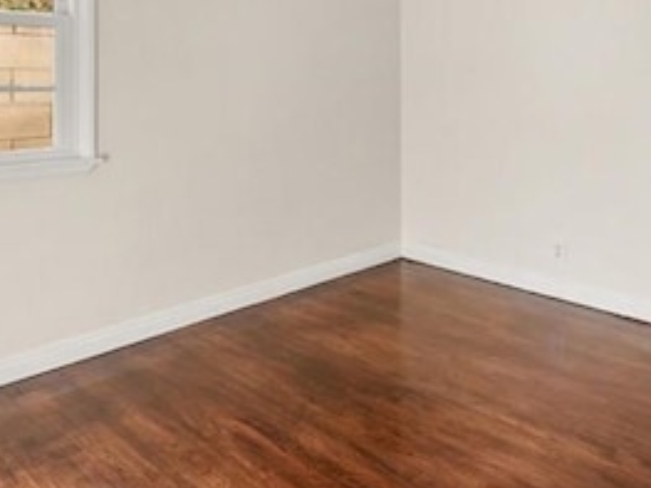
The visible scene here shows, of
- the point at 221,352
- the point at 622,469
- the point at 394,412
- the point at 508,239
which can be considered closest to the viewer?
the point at 622,469

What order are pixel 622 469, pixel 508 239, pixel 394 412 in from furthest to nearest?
1. pixel 508 239
2. pixel 394 412
3. pixel 622 469

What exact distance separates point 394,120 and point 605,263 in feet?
5.58

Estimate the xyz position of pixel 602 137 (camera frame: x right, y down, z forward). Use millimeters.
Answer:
(1479, -565, 3506)

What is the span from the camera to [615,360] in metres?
3.04

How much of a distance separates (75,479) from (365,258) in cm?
246

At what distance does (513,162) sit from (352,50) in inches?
47.9

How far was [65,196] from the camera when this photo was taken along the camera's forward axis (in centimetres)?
320

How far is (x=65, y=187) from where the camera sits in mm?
3195

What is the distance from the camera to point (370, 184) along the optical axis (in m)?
4.52

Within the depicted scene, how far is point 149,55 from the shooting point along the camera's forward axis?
131 inches

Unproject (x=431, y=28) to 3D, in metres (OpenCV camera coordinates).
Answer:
(0.69, -1.39, 4.30)

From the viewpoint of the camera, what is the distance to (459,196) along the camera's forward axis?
171 inches

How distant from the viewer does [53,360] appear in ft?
10.8

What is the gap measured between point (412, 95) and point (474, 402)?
2.38 metres

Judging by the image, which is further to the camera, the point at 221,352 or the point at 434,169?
the point at 434,169

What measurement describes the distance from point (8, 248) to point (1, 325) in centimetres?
31

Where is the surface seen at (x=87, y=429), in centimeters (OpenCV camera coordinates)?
(-83, 64, 275)

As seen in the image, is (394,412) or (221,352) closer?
(394,412)

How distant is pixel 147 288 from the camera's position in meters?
3.56

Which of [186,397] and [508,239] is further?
[508,239]

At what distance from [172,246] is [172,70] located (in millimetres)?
866

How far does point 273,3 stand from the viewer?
12.4ft
